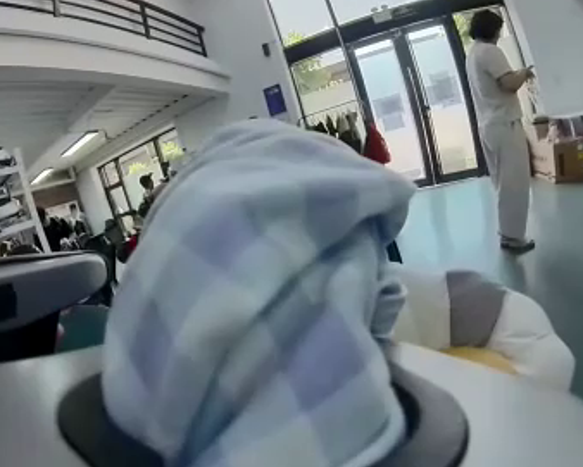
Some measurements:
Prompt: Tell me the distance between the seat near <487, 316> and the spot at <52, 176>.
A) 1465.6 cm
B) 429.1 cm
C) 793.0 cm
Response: C

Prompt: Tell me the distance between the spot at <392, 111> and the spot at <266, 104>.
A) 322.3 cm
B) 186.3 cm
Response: B

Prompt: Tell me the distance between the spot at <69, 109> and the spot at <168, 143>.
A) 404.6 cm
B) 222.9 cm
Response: B

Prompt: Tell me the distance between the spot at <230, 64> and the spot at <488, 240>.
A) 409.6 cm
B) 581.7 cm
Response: A

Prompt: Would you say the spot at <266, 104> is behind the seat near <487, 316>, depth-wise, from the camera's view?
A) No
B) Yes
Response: B

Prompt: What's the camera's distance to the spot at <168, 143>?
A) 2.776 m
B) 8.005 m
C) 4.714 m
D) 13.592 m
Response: C

